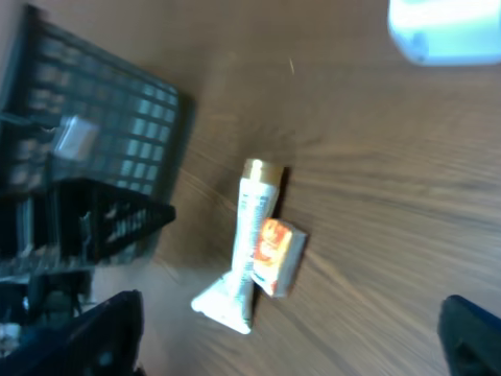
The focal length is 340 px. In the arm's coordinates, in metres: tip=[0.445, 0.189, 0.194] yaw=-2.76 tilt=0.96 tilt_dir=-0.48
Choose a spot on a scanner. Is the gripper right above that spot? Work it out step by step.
Scanner: at (457, 30)
Going straight down, the gripper lands at: (489, 287)
Offset right in the picture ≈ 0.011 m, after correcting for the viewing angle (in raw pixels, the point is left of the landing spot)
Offset up in the picture ≈ 0.179 m
Picture right, in the arm's axes = (cos(yaw), sin(yaw)) = (cos(-2.76), sin(-2.76)) = (-0.928, -0.372)
Picture up, in the arm's axes = (-sin(yaw), cos(yaw)) = (0.372, -0.928)
Move = offset right × picture right + offset up × picture up = 0.011 × (-0.928, -0.372) + 0.179 × (0.372, -0.928) = (0.056, -0.170) m
Target = tip + move = (0.445, 0.189) + (0.056, -0.170) = (0.501, 0.019) m
Length of the move = √(0.056² + (-0.170)²) = 0.179 m
Lined up (within 0.02 m)? 0.179 ≥ 0.02, so no
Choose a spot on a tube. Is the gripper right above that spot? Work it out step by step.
Tube: at (241, 245)
Going straight down, the gripper lands at: (489, 287)
Offset right in the picture ≈ -0.235 m
Offset up in the picture ≈ 0.037 m
Picture right, in the arm's axes = (cos(yaw), sin(yaw)) = (cos(-2.76), sin(-2.76)) = (-0.928, -0.372)
Picture up, in the arm's axes = (-sin(yaw), cos(yaw)) = (0.372, -0.928)
Move = offset right × picture right + offset up × picture up = -0.235 × (-0.928, -0.372) + 0.037 × (0.372, -0.928) = (0.232, 0.053) m
Target = tip + move = (0.445, 0.189) + (0.232, 0.053) = (0.677, 0.242) m
Length of the move = √(0.232² + 0.053²) = 0.238 m
Lined up (within 0.02 m)? 0.238 ≥ 0.02, so no
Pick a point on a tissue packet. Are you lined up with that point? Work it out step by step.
Tissue packet: at (277, 256)
Going straight down, the gripper lands at: (489, 287)
Offset right in the picture ≈ -0.189 m
Offset up in the picture ≈ 0.025 m
Picture right, in the arm's axes = (cos(yaw), sin(yaw)) = (cos(-2.76), sin(-2.76)) = (-0.928, -0.372)
Picture up, in the arm's axes = (-sin(yaw), cos(yaw)) = (0.372, -0.928)
Move = offset right × picture right + offset up × picture up = -0.189 × (-0.928, -0.372) + 0.025 × (0.372, -0.928) = (0.185, 0.047) m
Target = tip + move = (0.445, 0.189) + (0.185, 0.047) = (0.630, 0.236) m
Length of the move = √(0.185² + 0.047²) = 0.191 m
Lined up (within 0.02 m)? 0.191 ≥ 0.02, so no
